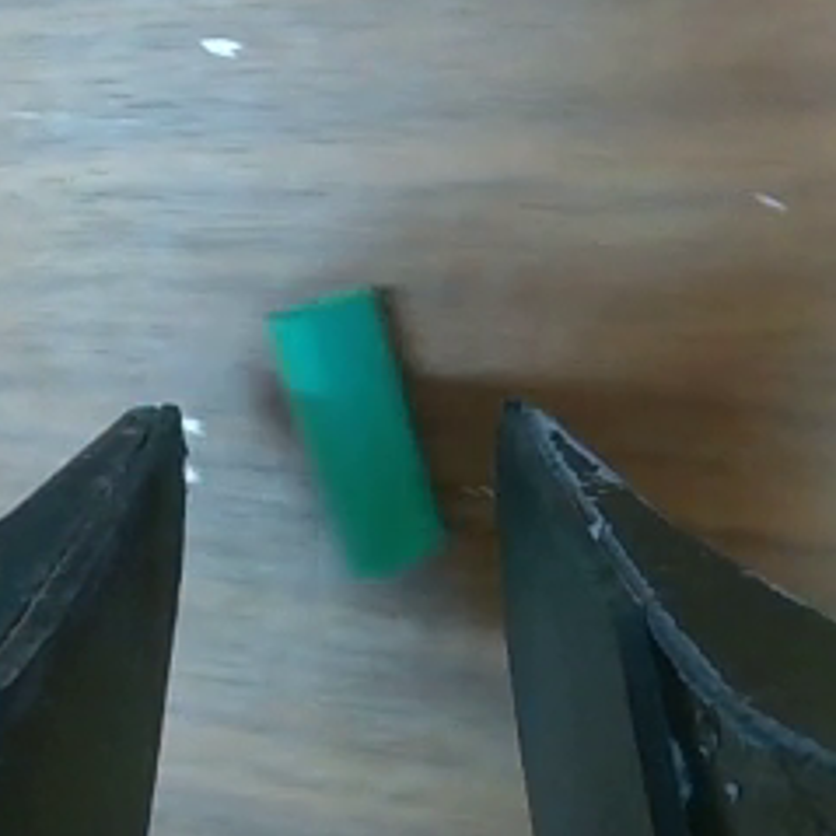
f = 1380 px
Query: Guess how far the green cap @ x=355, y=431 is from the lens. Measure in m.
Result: The depth is 0.154 metres.
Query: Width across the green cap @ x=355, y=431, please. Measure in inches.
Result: Around 0.5 inches across.
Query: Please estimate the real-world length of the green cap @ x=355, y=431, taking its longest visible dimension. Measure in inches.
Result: It's 1.3 inches long.
